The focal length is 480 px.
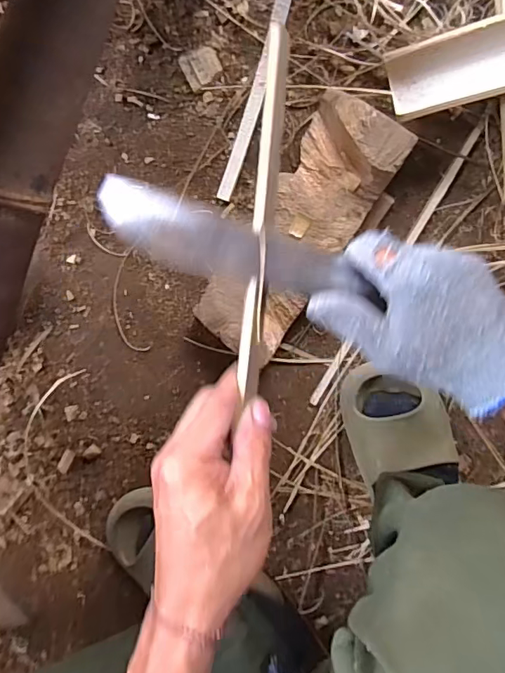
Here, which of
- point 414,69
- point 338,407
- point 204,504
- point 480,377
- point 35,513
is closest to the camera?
point 204,504

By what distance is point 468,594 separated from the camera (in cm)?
20.1

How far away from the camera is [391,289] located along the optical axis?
1.026 feet

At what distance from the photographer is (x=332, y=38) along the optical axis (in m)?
0.452

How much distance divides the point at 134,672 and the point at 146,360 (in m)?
0.340

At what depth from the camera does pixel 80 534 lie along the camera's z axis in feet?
2.250

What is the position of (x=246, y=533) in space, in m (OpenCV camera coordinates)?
(-0.001, 0.099, 0.283)

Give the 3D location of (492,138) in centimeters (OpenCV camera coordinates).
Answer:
(25.7, -21.3, 45.8)

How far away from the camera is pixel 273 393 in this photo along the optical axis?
58.7 cm

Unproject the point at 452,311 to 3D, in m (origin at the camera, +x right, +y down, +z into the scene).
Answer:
(0.132, -0.019, 0.305)

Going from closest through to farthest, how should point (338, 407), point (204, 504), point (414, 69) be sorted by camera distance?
1. point (204, 504)
2. point (414, 69)
3. point (338, 407)

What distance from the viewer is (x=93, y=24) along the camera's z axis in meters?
0.314

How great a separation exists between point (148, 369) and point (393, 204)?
0.344m

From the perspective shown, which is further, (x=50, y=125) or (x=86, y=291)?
(x=86, y=291)

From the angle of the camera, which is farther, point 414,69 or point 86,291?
point 86,291

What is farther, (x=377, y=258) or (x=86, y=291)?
(x=86, y=291)

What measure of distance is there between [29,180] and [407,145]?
0.332 metres

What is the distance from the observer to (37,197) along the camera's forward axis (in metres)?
0.358

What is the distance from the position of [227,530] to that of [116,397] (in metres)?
0.365

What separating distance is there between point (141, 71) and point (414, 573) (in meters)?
0.532

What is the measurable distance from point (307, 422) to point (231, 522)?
318 millimetres

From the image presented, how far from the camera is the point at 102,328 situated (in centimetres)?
59.4

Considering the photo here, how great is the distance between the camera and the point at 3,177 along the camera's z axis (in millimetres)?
338
